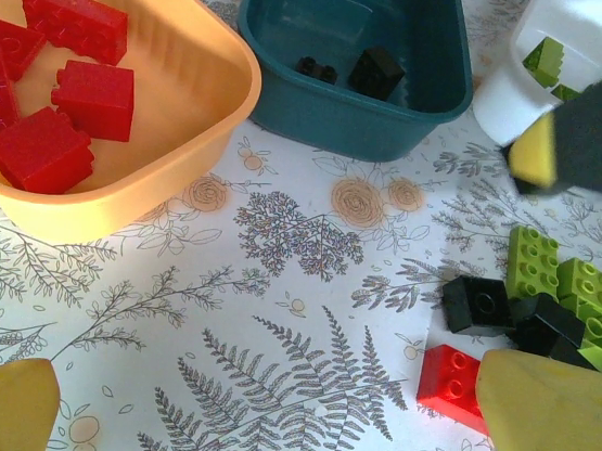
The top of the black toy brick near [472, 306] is 1 inch above the work surface.
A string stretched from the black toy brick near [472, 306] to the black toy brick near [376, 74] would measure 7 inches.
